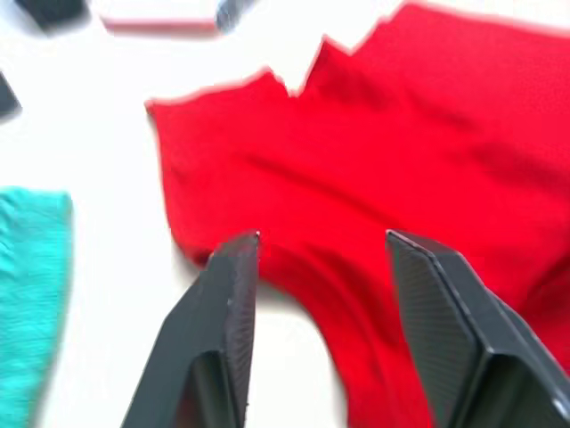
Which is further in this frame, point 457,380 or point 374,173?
point 374,173

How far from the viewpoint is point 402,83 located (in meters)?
0.270

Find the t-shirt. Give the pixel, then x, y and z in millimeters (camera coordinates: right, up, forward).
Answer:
(374,161), at (55, 32, 216)

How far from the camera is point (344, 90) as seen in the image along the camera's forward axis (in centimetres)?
26.6

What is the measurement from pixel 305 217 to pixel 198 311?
137 mm

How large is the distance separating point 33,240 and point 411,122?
0.797ft

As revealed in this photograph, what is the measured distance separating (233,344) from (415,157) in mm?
191

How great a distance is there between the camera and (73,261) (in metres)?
0.197

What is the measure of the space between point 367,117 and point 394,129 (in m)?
0.022

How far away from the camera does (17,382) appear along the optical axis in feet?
0.486

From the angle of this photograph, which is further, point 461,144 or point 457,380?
point 461,144

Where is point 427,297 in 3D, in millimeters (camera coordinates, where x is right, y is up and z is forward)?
(29, -17, 71)

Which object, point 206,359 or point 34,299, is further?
point 34,299

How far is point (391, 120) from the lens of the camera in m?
0.236

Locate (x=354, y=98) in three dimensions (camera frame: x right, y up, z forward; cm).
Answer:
(5.3, 8.6, 26.4)

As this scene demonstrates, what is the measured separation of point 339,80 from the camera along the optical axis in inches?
10.58

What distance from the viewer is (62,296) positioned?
179 millimetres

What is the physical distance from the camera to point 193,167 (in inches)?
8.83

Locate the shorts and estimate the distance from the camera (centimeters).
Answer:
[27, 277], 18.3 centimeters
